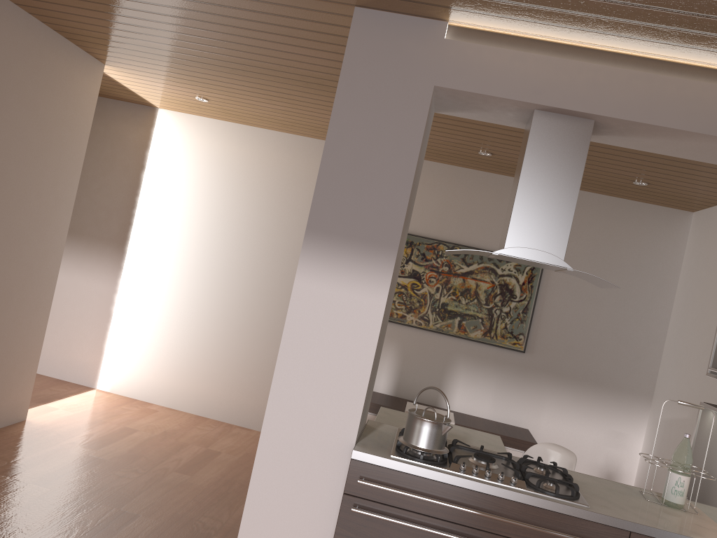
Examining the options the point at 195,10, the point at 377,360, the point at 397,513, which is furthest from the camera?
the point at 195,10

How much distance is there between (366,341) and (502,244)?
725 mm

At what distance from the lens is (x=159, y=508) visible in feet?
11.9

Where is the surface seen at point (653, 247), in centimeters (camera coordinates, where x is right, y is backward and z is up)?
(250, -525, 18)

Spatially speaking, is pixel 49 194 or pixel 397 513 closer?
pixel 397 513

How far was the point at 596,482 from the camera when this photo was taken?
2.83 m

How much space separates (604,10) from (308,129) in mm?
3401

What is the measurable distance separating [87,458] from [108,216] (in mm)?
2524

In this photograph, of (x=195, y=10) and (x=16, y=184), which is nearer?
(x=195, y=10)

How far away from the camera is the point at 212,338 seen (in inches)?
225

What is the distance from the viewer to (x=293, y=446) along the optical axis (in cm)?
260

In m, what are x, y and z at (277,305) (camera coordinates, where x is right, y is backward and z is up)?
(-0.73, -5.64, -0.33)

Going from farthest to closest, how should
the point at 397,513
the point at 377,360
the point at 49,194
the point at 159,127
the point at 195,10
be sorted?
the point at 159,127, the point at 49,194, the point at 195,10, the point at 377,360, the point at 397,513

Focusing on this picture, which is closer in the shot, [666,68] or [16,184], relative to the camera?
[666,68]

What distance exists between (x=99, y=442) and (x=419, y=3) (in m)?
3.72

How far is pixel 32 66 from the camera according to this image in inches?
153

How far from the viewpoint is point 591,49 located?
2.53 m

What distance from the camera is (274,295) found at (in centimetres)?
564

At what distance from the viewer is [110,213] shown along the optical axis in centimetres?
586

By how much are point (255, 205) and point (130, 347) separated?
5.81 feet

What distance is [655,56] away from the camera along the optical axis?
247 centimetres

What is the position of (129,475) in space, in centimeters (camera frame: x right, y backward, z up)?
(-148, -402, -134)

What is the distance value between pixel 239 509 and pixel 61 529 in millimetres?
1057
